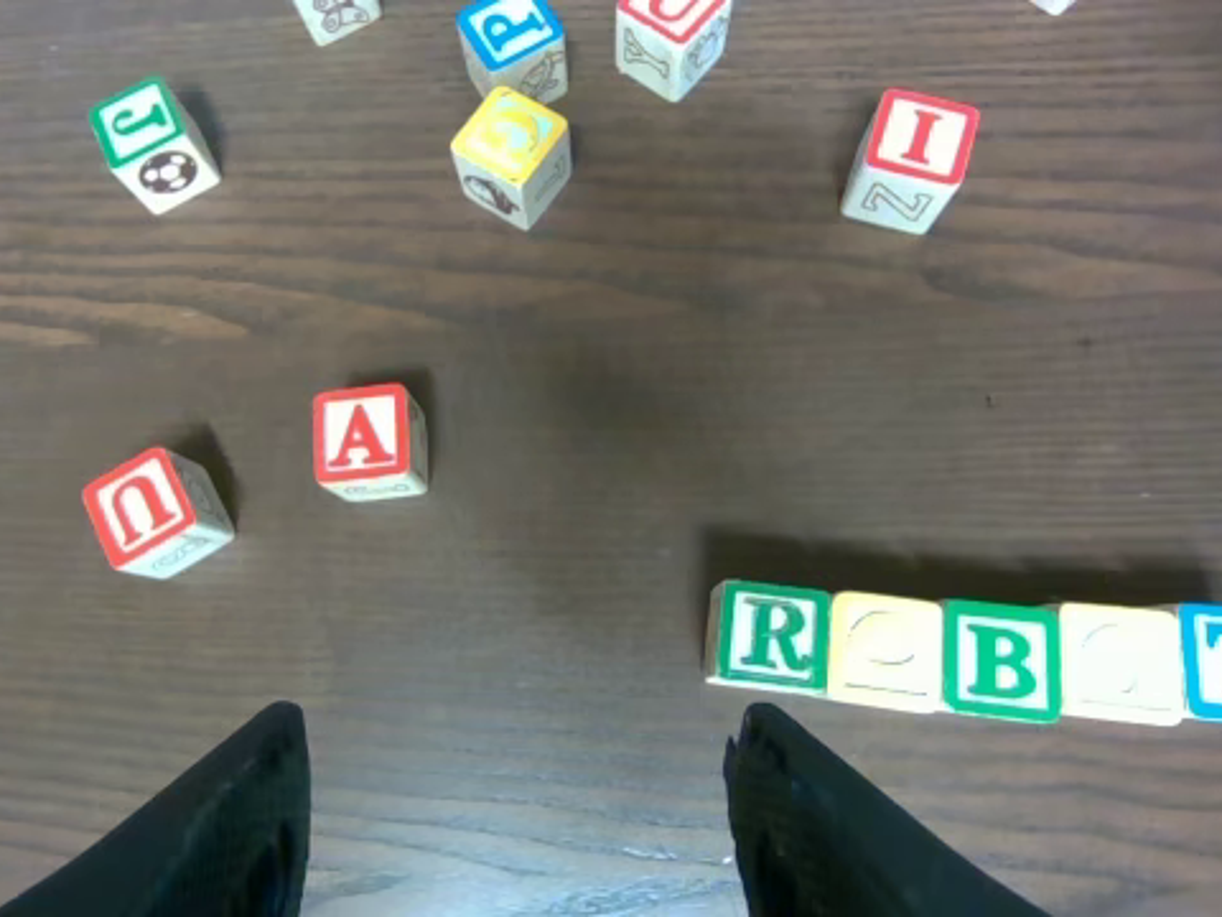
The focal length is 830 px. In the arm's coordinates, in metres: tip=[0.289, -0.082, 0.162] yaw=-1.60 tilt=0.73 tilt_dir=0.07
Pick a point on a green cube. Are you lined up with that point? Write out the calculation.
Green cube: pixel (1001, 638)
Going straight down, the gripper lands at: (553, 711)
Offset right in the image ≈ 0.123 m
Offset up in the image ≈ 0.021 m
Image right, in the arm's axes = (cos(yaw), sin(yaw)) = (cos(-1.60), sin(-1.60)) = (-0.029, -1.000)
Image up, in the arm's axes = (-sin(yaw), cos(yaw)) = (1.000, -0.029)
Move = offset right × image right + offset up × image up = 0.123 × (-0.029, -1.000) + 0.021 × (1.000, -0.029) = (0.017, -0.124) m
New position = tip + move = (0.289, -0.082) + (0.017, -0.124) = (0.306, -0.206) m
Length of the move = √(0.017² + (-0.124)²) = 0.125 m
Lined up (within 0.02 m)? 0.125 ≥ 0.02, so no
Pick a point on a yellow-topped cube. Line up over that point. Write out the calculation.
Yellow-topped cube: pixel (510, 149)
Going straight down, the gripper lands at: (553, 711)
Offset right in the image ≈ -0.012 m
Offset up in the image ≈ 0.181 m
Image right, in the arm's axes = (cos(yaw), sin(yaw)) = (cos(-1.60), sin(-1.60)) = (-0.029, -1.000)
Image up, in the arm's axes = (-sin(yaw), cos(yaw)) = (1.000, -0.029)
Move = offset right × image right + offset up × image up = -0.012 × (-0.029, -1.000) + 0.181 × (1.000, -0.029) = (0.181, 0.007) m
New position = tip + move = (0.289, -0.082) + (0.181, 0.007) = (0.470, -0.075) m
Length of the move = √(0.181² + 0.007²) = 0.181 m
Already lined up (within 0.02 m)? 0.181 ≥ 0.02, so no
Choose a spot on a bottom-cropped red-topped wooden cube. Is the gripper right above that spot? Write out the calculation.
Bottom-cropped red-topped wooden cube: pixel (367, 419)
Going straight down, the gripper lands at: (553, 711)
Offset right in the image ≈ -0.057 m
Offset up in the image ≈ 0.087 m
Image right, in the arm's axes = (cos(yaw), sin(yaw)) = (cos(-1.60), sin(-1.60)) = (-0.029, -1.000)
Image up, in the arm's axes = (-sin(yaw), cos(yaw)) = (1.000, -0.029)
Move = offset right × image right + offset up × image up = -0.057 × (-0.029, -1.000) + 0.087 × (1.000, -0.029) = (0.089, 0.054) m
New position = tip + move = (0.289, -0.082) + (0.089, 0.054) = (0.378, -0.028) m
Length of the move = √(0.089² + 0.054²) = 0.104 m
Lined up (within 0.02 m)? 0.104 ≥ 0.02, so no
